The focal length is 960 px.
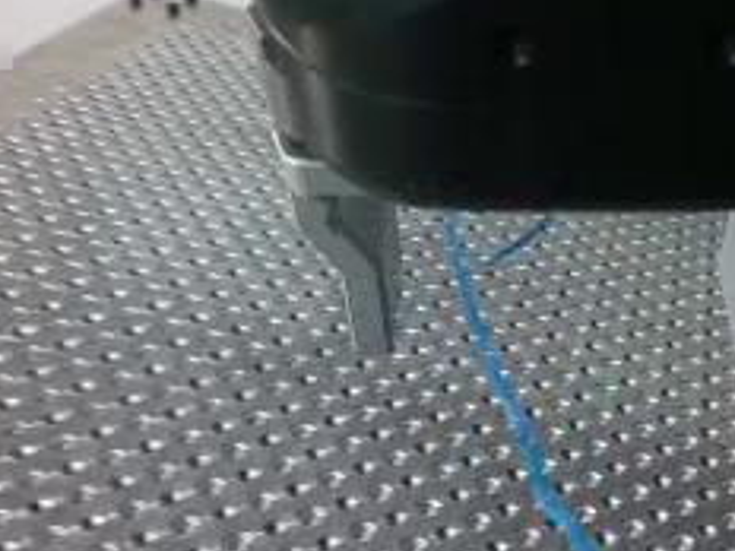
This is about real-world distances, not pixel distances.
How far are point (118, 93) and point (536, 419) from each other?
1.185ft

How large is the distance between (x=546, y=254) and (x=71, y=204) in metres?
0.255

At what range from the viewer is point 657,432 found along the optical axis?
427 millimetres

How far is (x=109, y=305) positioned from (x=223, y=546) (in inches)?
5.85

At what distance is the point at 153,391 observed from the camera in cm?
41.7

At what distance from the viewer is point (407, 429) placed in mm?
418

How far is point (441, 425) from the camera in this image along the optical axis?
0.416m

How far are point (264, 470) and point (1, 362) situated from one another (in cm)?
12.3

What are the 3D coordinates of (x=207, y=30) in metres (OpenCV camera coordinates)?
(-0.117, -0.183, 0.738)

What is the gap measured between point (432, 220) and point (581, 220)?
0.308 ft

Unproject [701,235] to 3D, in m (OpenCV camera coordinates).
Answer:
(0.206, -0.025, 0.576)

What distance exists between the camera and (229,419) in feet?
1.335

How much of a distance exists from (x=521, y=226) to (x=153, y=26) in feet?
1.094

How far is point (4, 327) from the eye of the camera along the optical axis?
1.442 feet

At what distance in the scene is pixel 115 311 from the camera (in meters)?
0.457

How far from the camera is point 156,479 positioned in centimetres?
37.7

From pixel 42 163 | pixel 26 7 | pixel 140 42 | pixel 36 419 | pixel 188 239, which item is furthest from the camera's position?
pixel 26 7

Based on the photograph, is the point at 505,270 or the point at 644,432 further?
the point at 505,270

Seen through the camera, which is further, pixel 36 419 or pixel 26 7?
pixel 26 7

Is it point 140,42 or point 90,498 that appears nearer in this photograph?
point 90,498

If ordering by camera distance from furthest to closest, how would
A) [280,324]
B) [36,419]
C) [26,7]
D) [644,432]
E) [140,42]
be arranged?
1. [26,7]
2. [140,42]
3. [280,324]
4. [644,432]
5. [36,419]

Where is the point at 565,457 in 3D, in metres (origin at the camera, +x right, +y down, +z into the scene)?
(0.086, 0.079, 0.413)

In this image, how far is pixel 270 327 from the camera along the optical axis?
18.23 inches
